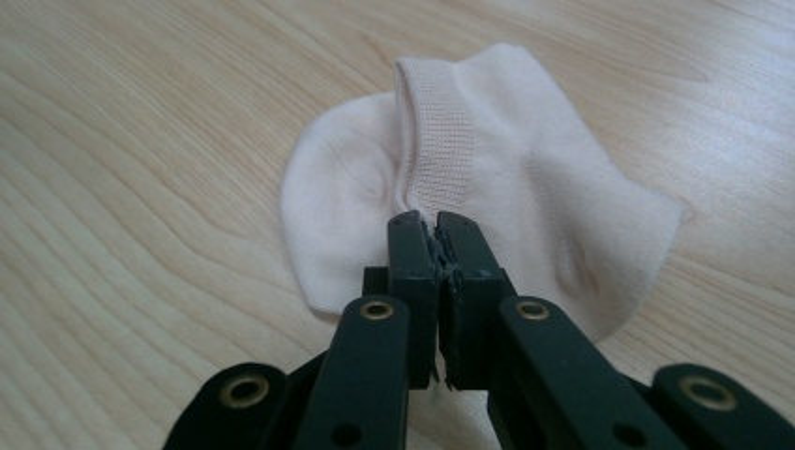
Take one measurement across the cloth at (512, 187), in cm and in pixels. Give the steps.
Physical size ≈ 10.6 cm
Edges: (289, 166), (677, 204)
Apparent size = sqrt((677 - 289)^2 + (204 - 166)^2) = 390 px
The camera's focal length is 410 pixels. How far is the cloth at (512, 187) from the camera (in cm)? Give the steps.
Distance = focal length * physical size / apparent size = 410 * 10.6 / 390 = 11.1 cm
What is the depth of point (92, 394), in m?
0.105
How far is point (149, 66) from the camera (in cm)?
16.6
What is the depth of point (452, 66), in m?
0.133
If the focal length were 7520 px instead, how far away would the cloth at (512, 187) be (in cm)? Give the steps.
Distance = focal length * physical size / apparent size = 7520 * 10.6 / 390 = 204.4 cm
